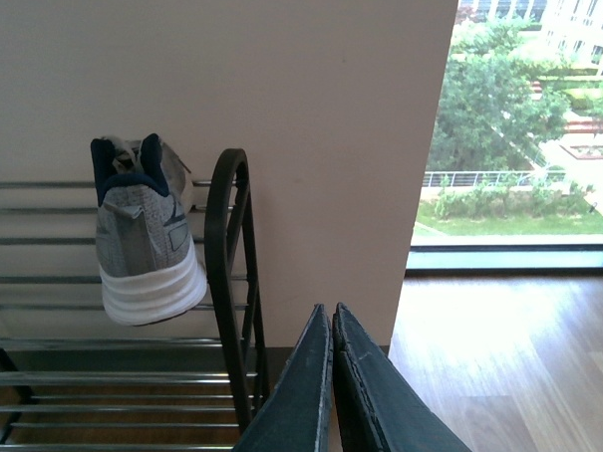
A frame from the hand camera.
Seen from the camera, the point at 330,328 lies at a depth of 8.7 cm.
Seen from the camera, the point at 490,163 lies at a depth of 107.7 cm.
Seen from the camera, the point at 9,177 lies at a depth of 52.3 cm.
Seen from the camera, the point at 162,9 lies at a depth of 42.9 cm.
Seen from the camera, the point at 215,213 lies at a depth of 35.5 cm.
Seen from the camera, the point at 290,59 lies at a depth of 46.0 cm.
